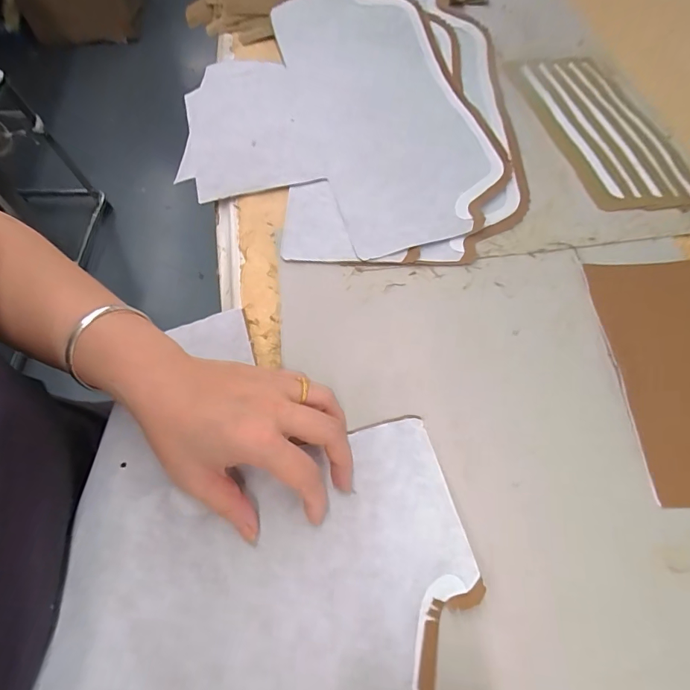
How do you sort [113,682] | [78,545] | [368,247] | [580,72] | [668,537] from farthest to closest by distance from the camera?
[580,72] > [368,247] > [668,537] > [78,545] > [113,682]

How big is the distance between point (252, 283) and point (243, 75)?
314 mm

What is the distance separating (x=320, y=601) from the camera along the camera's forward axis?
264 mm

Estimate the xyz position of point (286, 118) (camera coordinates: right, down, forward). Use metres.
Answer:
(-0.066, -0.255, 0.480)

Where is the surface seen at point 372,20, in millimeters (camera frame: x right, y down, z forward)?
(34, -402, 534)

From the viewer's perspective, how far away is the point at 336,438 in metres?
0.273

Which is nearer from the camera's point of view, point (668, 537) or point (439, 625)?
point (439, 625)

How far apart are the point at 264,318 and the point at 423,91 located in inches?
13.25

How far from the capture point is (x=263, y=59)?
1.736ft

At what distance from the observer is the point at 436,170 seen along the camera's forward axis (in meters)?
0.444

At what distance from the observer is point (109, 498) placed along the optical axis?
261 millimetres

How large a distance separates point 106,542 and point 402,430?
0.202 m

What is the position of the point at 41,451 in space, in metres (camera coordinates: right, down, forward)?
(-0.173, 0.061, 0.239)

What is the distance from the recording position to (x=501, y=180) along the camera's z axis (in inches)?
16.90

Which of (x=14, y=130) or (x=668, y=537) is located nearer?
(x=668, y=537)

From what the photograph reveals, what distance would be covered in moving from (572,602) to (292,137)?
0.472m

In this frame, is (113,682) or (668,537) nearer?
(113,682)

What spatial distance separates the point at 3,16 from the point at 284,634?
239.6 cm

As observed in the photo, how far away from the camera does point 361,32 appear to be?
53.8 cm

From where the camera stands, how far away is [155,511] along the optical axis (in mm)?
261

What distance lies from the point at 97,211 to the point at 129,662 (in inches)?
58.97

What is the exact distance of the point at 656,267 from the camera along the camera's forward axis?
390 mm

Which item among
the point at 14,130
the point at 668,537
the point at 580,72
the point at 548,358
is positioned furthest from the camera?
the point at 14,130
